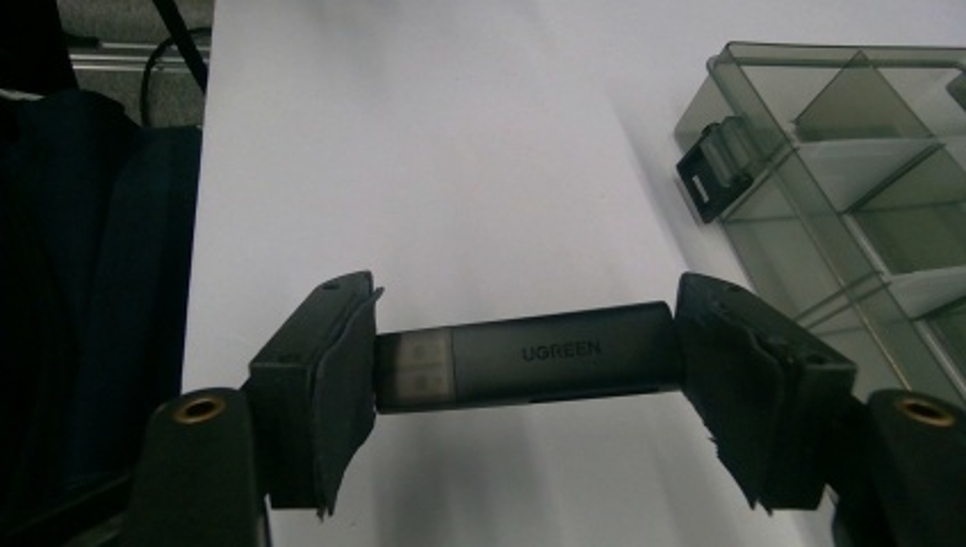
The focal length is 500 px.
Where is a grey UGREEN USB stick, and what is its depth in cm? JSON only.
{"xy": [559, 352], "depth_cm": 8.5}
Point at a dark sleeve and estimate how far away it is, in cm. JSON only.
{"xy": [92, 283], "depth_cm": 20.1}
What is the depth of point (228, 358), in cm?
13.3
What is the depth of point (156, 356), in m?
0.196
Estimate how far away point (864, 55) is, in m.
0.190
